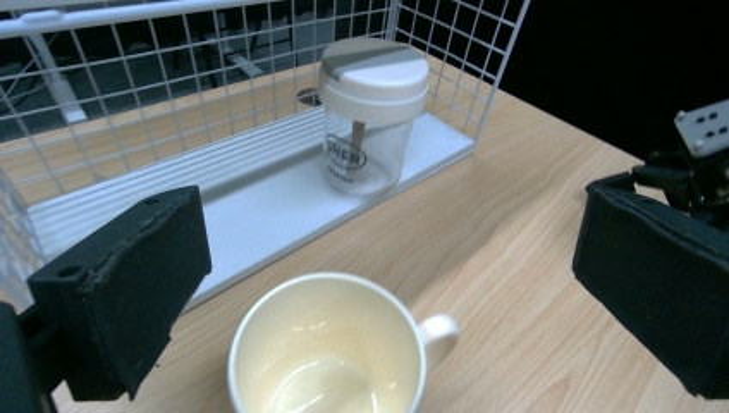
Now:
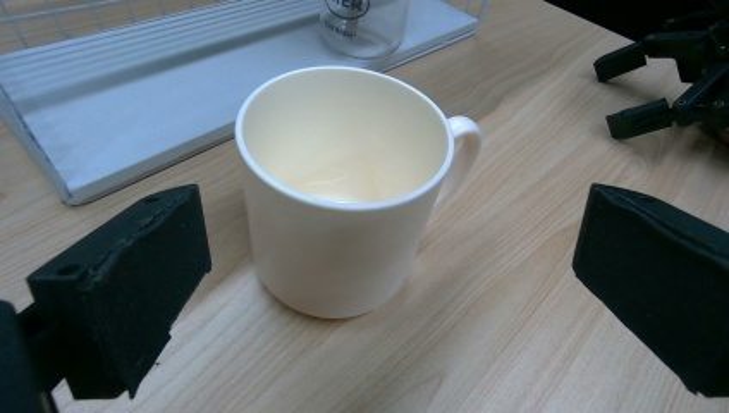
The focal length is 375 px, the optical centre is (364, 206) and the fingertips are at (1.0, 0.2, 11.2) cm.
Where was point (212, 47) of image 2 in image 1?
[225, 186]
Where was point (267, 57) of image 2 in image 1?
[272, 198]
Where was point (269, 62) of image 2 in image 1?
[274, 202]
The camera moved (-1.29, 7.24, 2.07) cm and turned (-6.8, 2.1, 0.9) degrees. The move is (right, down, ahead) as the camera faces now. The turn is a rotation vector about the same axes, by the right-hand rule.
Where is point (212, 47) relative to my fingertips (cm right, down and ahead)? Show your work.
Match in image 1: (225, 186)
Lens distortion: small
Without the rotation = (225, 186) rotated by (6.8, -2.1, -0.9) degrees = (206, 143)
Shift in y = 143 - 47 = 96 px
Pixels from centre = 143 - 206 = -63 px
Depth = (focal length * move down - pixels from centre * move ahead) / shift = (375 * 7.24 - (-63) * 2.07) / 96 = (2715 - (-130.41)) / 96 = 2845.41 / 96 = 29.6 cm
Right of the camera ≈ -12.2 cm
Down from the camera ≈ -12.8 cm
Offset = (right, down, depth) - fingertips = (-12.2, -12.8, 29.6) - (1.0, 0.2, 11.2) = (-13.2, -13.0, 18.4) cm
If I closed now, would that point be between the fingertips? no
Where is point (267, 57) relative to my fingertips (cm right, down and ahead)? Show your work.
Match in image 1: (272, 198)
Lens distortion: small
Without the rotation = (272, 198) rotated by (6.8, -2.1, -0.9) degrees = (256, 154)
Shift in y = 154 - 57 = 97 px
Pixels from centre = 154 - 206 = -52 px
Depth = (focal length * move down - pixels from centre * move ahead) / shift = (375 * 7.24 - (-52) * 2.07) / 97 = (2715 - (-107.64)) / 97 = 2822.64 / 97 = 29.1 cm
Right of the camera = (x - centre x) * depth / focal length = (267 - 364) * 29.1 / 375 = -7.5 cm
Down from the camera = (y - centre y) * depth / focal length = (57 - 206) * 29.1 / 375 = -11.6 cm
Offset = (right, down, depth) - fingertips = (-7.5, -11.6, 29.1) - (1.0, 0.2, 11.2) = (-8.5, -11.8, 17.9) cm
If I closed now, would that point be between the fingertips? no
